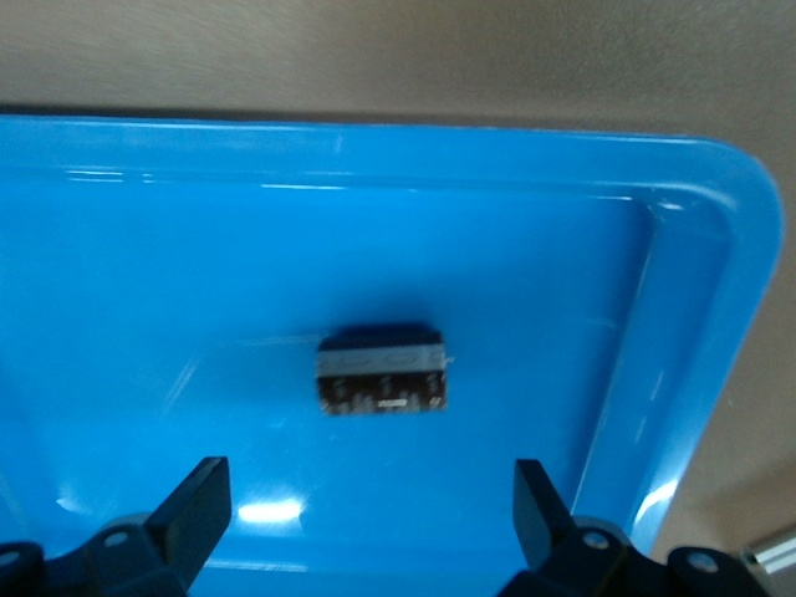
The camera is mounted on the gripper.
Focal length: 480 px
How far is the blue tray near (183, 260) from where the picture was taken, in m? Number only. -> 0.179
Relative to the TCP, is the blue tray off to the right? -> no
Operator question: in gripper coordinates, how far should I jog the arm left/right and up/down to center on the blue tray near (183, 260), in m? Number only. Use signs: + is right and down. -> (-0.071, -0.077)
